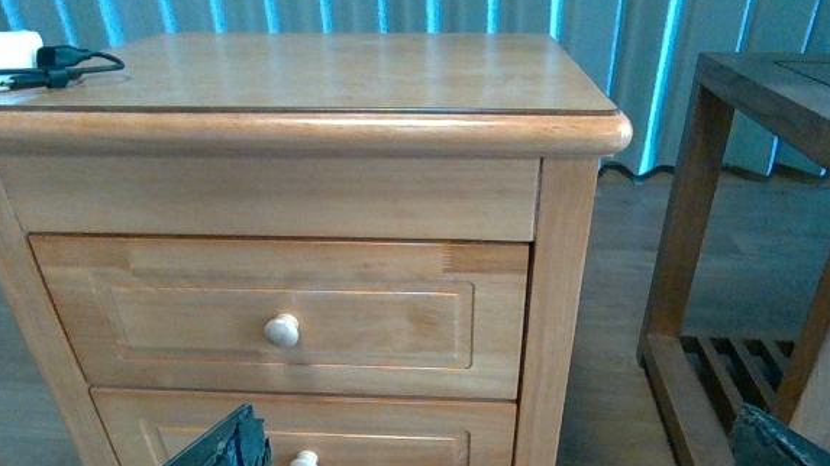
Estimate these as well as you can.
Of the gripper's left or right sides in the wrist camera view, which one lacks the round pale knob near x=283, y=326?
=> Right
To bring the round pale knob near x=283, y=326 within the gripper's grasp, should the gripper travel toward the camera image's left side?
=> Yes
